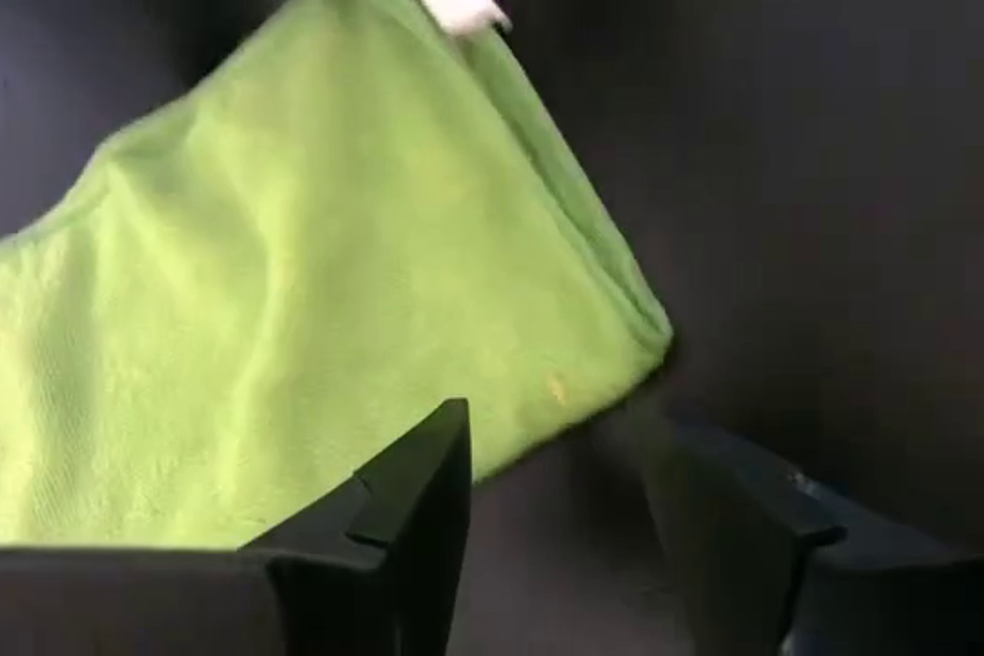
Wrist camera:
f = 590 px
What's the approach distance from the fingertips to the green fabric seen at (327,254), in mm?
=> 60 mm more.
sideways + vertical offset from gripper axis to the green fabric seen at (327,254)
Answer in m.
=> Move the gripper 0.058 m left and 0.021 m up.
